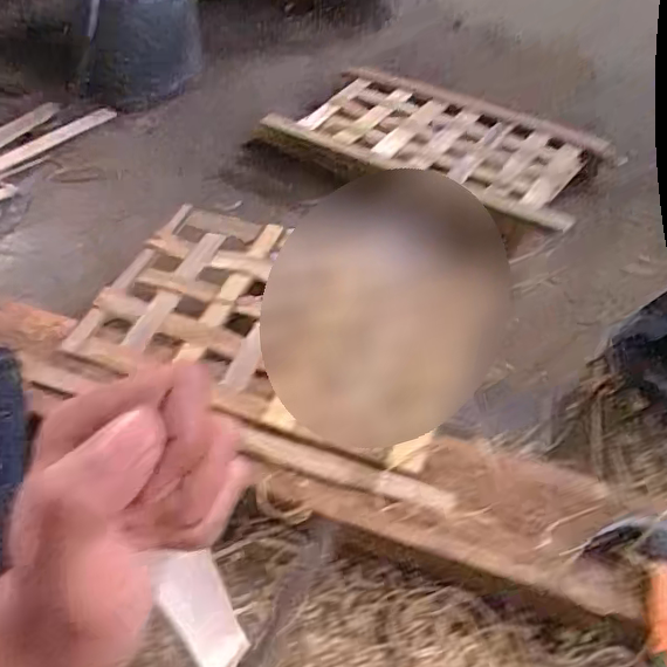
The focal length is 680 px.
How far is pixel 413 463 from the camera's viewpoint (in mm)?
560

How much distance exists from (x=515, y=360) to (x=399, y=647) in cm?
31.8

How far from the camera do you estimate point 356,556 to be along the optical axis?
554 millimetres

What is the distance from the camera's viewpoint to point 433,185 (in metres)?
0.833

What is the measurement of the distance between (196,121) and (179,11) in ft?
0.892

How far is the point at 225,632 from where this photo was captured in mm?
340

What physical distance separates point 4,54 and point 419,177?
0.730 m

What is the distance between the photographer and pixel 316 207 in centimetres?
86.2

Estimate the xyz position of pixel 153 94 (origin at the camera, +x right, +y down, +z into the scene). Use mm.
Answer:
(-321, -428, 1218)

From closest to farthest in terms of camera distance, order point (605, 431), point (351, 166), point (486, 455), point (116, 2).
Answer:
point (486, 455)
point (605, 431)
point (351, 166)
point (116, 2)

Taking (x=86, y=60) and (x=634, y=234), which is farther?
(x=86, y=60)

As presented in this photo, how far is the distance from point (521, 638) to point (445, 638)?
0.057m

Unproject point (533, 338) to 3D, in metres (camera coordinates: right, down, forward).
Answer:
(0.211, 0.006, 0.721)

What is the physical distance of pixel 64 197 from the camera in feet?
2.843

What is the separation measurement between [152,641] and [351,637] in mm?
148

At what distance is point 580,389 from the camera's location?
0.676 m

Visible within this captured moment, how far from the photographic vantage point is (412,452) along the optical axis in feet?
1.859

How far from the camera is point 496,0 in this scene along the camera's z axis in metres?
1.247

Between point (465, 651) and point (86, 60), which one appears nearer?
point (465, 651)

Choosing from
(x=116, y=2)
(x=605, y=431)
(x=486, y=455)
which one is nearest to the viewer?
(x=486, y=455)

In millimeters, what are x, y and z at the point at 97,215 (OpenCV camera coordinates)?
(-295, -147, 852)

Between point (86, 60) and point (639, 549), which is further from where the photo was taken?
point (86, 60)

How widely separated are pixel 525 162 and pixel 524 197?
81 millimetres
